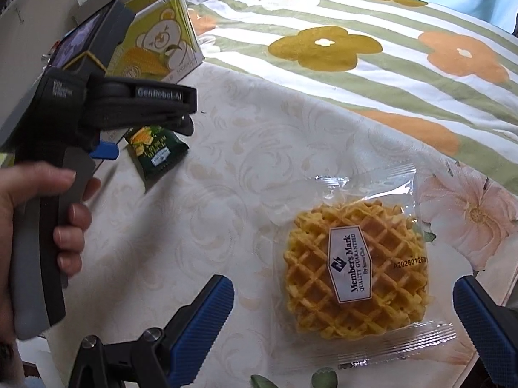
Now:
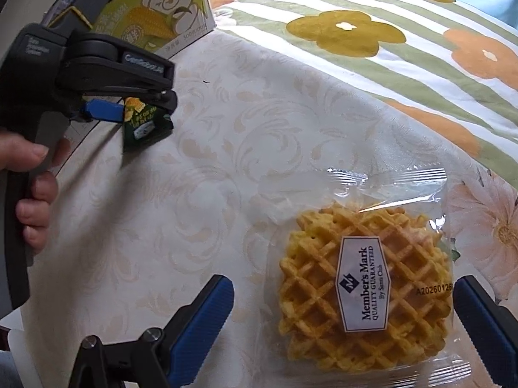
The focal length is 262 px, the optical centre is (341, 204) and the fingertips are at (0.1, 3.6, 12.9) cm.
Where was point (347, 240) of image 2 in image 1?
[333, 230]
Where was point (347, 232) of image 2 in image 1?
[334, 225]
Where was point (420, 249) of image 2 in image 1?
[394, 232]
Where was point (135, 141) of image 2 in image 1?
[154, 168]
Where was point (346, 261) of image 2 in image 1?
[334, 248]
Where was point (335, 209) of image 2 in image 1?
[323, 208]
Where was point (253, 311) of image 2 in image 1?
[265, 298]
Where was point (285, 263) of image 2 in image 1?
[287, 255]
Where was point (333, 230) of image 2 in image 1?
[322, 225]
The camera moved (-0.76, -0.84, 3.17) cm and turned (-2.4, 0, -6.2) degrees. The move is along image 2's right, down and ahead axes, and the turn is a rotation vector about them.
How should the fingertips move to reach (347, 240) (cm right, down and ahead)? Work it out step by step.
Same point in image 1: (333, 230)
Lens distortion: small
With the camera's turn undone = (333, 230) rotated by (2.4, 0, 6.2) degrees = (331, 218)
Disparity in y = 218 - 240 = -22 px
Pixels from centre = 218 - 204 = 14 px
Depth = (focal length * move down - pixels from centre * move ahead) / disparity = (262 * (-0.84) - 14 * 3.17) / (-22) = (-220.08 - 44.38) / (-22) = -264.46 / (-22) = 12.0 cm
Right of the camera = (x - centre x) * depth / focal length = (347 - 341) * 12.0 / 262 = 0.3 cm
Down from the camera = (y - centre y) * depth / focal length = (240 - 204) * 12.0 / 262 = 1.6 cm
Offset = (right, down, depth) - fingertips = (0.3, 1.6, 12.0) - (0.1, 3.6, 12.9) = (0.2, -2.0, -0.9) cm
Between the fingers? no
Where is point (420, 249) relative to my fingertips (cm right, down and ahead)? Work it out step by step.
Same point in image 1: (394, 232)
Lens distortion: too large to triangulate
Depth by eye ≈ 11.4 cm
Right of the camera ≈ 3.6 cm
Down from the camera ≈ 2.0 cm
Offset = (right, down, depth) - fingertips = (3.6, 2.0, 11.4) - (0.1, 3.6, 12.9) = (3.5, -1.6, -1.5) cm
Between the fingers? no
